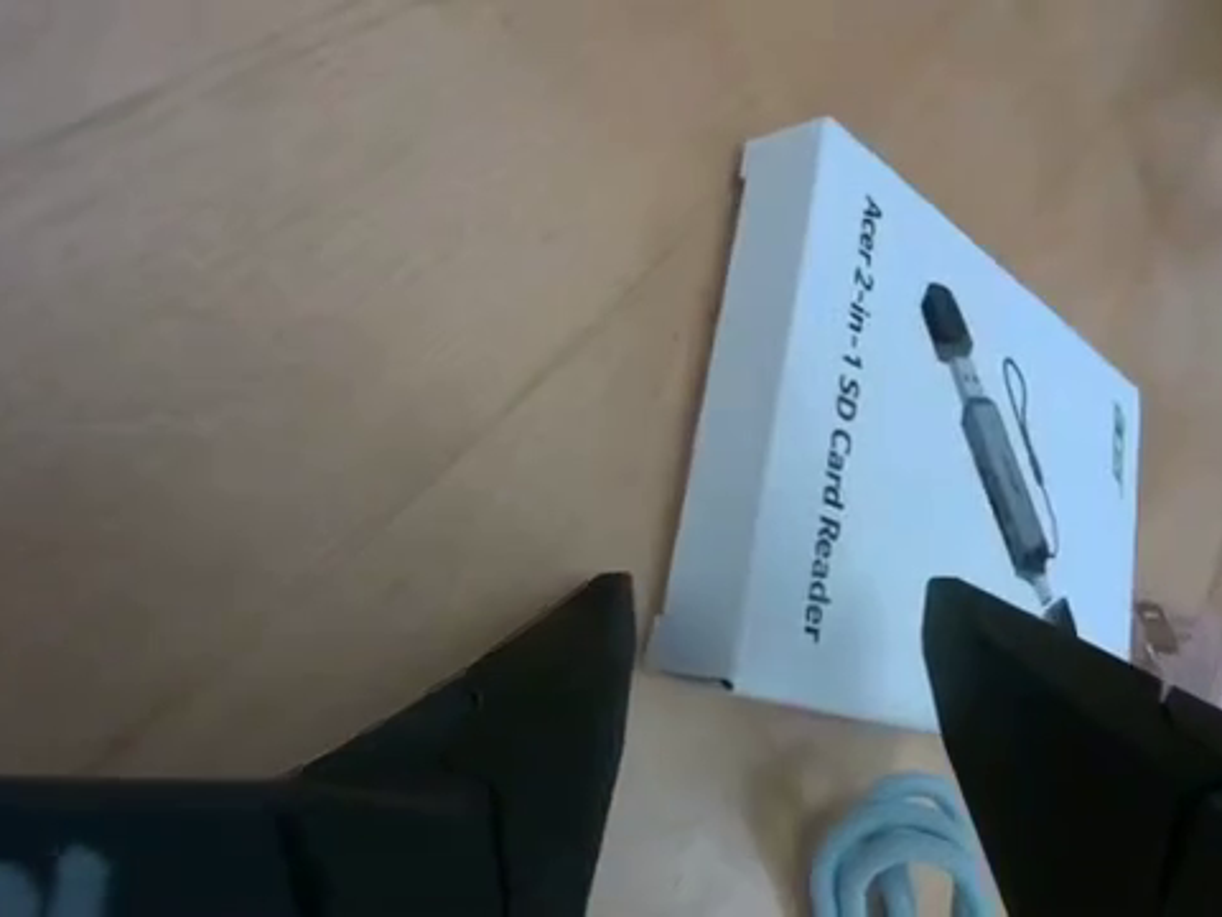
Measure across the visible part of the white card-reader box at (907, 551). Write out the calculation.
True size ~ 7.8 cm
Opposite edges: (876, 721), (967, 237)
Size in the image = sqrt((967 - 876)**2 + (721 - 237)**2) = 492 px
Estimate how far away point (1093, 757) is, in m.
0.065
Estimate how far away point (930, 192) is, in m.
0.161
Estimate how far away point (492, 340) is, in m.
0.096
